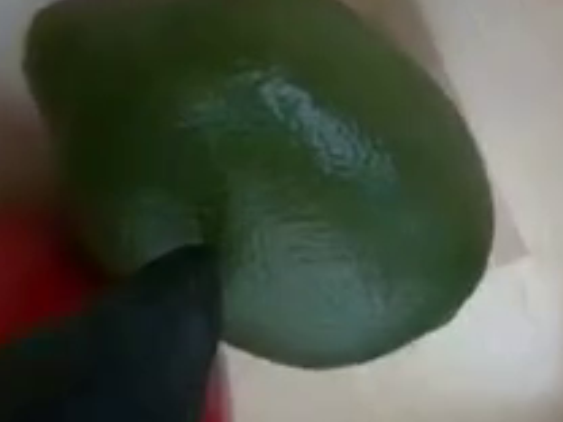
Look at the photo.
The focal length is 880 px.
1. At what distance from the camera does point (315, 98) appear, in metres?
0.121
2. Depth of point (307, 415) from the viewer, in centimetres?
21.6
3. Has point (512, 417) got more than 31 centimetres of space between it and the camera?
nope
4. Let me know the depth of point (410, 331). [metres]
0.139
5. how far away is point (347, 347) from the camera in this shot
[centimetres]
13.8
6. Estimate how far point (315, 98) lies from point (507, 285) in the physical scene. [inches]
3.6
